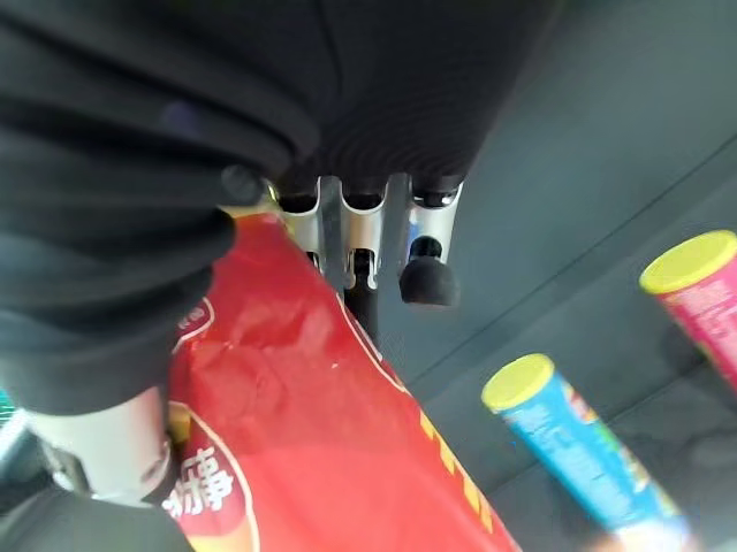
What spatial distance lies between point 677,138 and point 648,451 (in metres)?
0.369

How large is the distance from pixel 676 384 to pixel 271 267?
585 mm

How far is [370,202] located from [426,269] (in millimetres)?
30

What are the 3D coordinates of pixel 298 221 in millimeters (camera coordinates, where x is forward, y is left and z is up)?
(123, 17, 25)

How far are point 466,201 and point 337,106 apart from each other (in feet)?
1.522

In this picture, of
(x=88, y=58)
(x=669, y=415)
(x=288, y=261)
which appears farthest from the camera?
(x=669, y=415)

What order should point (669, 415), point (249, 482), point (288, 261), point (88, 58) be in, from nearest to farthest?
point (88, 58)
point (249, 482)
point (288, 261)
point (669, 415)

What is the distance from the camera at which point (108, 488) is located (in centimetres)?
7.7

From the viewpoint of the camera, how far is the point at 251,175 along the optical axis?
6.2cm

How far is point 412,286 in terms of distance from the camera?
12.3 centimetres

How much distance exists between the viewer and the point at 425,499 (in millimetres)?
104

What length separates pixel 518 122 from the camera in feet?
1.468

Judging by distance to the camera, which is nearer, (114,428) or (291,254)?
(114,428)

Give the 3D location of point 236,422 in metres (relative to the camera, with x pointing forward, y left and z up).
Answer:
(0.095, 0.030, -0.034)

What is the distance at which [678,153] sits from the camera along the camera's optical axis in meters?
0.414

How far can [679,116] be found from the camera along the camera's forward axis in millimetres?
406

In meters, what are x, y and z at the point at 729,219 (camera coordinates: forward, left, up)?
(0.415, -0.443, 0.088)

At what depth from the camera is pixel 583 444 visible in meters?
0.315

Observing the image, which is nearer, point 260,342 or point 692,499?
point 260,342

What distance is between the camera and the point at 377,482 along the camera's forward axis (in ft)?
0.328

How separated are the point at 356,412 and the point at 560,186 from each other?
1.534 ft

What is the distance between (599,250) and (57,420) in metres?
0.545

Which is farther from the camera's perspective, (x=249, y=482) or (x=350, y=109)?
(x=249, y=482)
